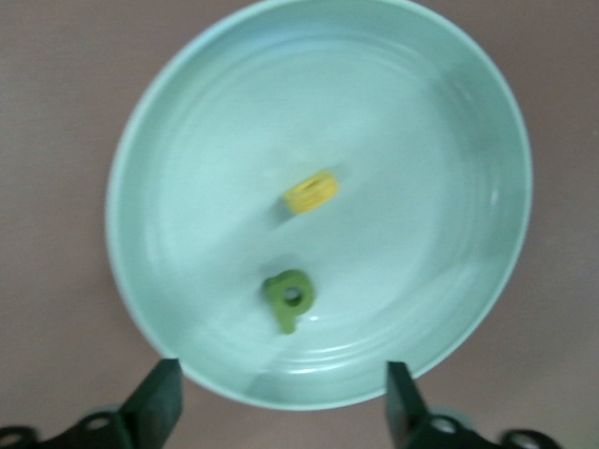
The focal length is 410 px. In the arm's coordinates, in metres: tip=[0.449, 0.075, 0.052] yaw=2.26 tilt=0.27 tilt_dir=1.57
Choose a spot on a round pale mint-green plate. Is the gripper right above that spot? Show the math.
Round pale mint-green plate: pixel (356, 84)
Where the gripper would land: (269, 314)
Offset right in the image ≈ 0.044 m
Offset up in the image ≈ 0.113 m
Image right, in the arm's axes = (cos(yaw), sin(yaw)) = (cos(2.26), sin(2.26)) = (-0.636, 0.772)
Image up, in the arm's axes = (-sin(yaw), cos(yaw)) = (-0.772, -0.636)
Move = offset right × image right + offset up × image up = 0.044 × (-0.636, 0.772) + 0.113 × (-0.772, -0.636) = (-0.115, -0.038) m
Target = tip + move = (0.449, 0.075) + (-0.115, -0.038) = (0.334, 0.037) m
Distance to move = √((-0.115)² + (-0.038)²) = 0.121 m
Lined up (within 0.02 m)? 0.121 ≥ 0.02, so no
